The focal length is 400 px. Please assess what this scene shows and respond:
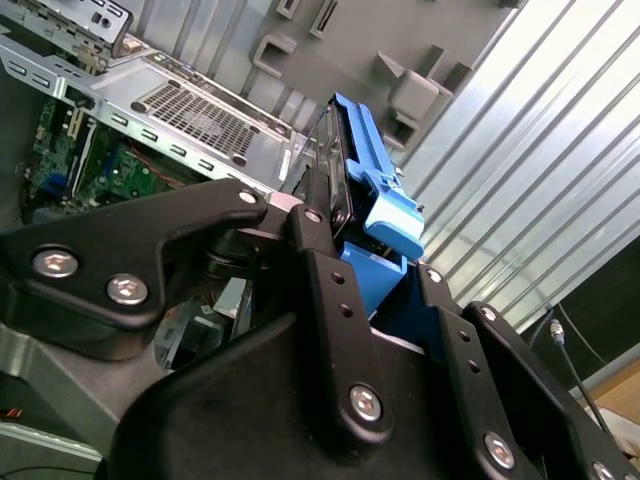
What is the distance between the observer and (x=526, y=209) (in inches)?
19.95

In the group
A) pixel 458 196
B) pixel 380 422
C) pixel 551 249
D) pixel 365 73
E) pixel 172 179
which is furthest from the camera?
pixel 551 249

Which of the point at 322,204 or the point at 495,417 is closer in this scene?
the point at 495,417

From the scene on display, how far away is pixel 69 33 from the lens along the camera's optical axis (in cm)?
28.9

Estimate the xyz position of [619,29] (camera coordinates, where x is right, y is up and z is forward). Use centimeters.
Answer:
(30.7, 21.2, 40.0)

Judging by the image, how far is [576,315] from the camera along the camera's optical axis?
1682mm

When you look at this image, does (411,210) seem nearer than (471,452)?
No

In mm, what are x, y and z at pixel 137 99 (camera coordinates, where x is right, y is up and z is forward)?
(-138, 105, 299)

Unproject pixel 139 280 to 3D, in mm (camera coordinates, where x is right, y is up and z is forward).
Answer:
(-32, -8, 70)

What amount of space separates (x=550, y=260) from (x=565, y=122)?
0.196 m

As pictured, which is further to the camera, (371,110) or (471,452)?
(371,110)

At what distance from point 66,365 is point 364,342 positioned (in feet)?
0.167

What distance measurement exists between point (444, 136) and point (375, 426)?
0.444m

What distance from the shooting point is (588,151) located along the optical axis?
1.529 feet

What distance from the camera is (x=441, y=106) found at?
43.4cm

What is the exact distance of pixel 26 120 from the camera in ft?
1.350

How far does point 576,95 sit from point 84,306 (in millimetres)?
519

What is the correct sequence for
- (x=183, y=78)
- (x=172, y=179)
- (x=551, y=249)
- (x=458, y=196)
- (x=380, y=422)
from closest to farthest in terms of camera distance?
1. (x=380, y=422)
2. (x=172, y=179)
3. (x=183, y=78)
4. (x=458, y=196)
5. (x=551, y=249)

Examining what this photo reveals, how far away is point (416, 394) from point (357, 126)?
0.147 meters

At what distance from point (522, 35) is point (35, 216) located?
57.7 cm

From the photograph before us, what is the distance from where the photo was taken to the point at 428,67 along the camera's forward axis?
39.0cm

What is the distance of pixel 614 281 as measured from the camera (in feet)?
5.272

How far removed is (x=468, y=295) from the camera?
583mm
